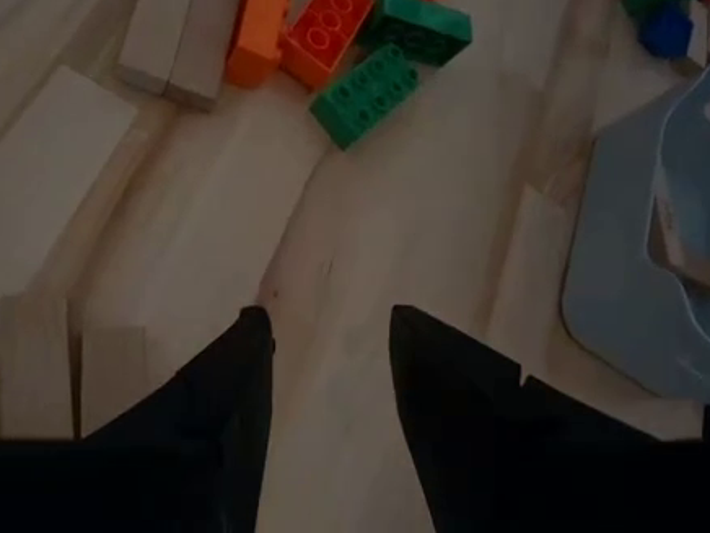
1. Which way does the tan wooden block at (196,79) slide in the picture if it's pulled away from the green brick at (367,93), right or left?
left
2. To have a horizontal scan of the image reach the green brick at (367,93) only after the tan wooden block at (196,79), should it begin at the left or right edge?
left
